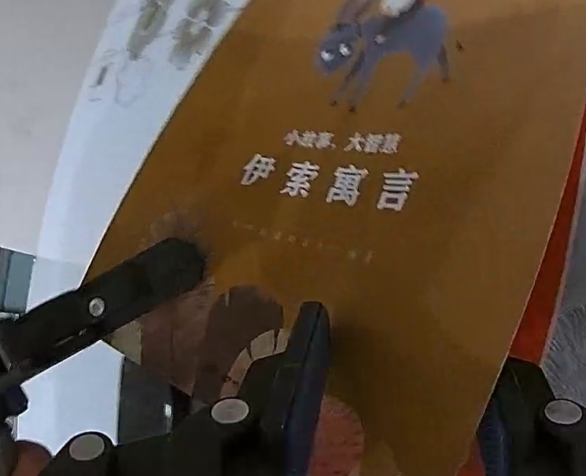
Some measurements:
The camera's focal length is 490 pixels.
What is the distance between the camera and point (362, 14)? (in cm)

16.6 cm

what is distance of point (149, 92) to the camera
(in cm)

35.7 cm

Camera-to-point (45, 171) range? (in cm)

132.1 cm

